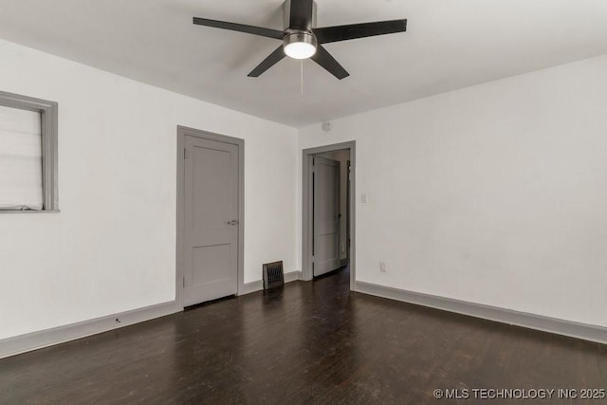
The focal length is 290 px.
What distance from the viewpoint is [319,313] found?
3375mm

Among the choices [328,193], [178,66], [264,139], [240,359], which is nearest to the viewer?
[240,359]

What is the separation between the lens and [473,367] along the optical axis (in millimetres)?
2242

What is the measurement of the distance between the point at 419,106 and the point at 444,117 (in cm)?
35

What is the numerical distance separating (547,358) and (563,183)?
62.3 inches

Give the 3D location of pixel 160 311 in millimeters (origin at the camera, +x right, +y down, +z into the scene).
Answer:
(-1602, 1224, 3301)

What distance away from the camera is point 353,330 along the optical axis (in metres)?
2.91

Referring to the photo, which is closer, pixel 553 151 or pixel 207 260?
pixel 553 151

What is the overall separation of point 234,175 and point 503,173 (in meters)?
3.21

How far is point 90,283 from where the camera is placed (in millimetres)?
2814

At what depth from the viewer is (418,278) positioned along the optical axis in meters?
3.69

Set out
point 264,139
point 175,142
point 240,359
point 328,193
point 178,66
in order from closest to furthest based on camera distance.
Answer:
point 240,359, point 178,66, point 175,142, point 264,139, point 328,193

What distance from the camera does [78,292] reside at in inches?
108

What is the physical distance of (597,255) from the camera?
8.66 feet

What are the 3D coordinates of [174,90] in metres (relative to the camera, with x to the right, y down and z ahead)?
(-1.50, -1.30, 3.43)

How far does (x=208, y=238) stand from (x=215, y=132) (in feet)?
4.58

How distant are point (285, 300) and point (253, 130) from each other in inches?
96.9

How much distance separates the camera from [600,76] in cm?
264

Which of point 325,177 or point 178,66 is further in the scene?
point 325,177

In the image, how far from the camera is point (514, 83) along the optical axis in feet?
9.95

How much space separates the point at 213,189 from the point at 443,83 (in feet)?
9.85

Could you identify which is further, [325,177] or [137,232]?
[325,177]

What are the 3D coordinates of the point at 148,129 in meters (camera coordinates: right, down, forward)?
(-1.72, -0.81, 3.25)
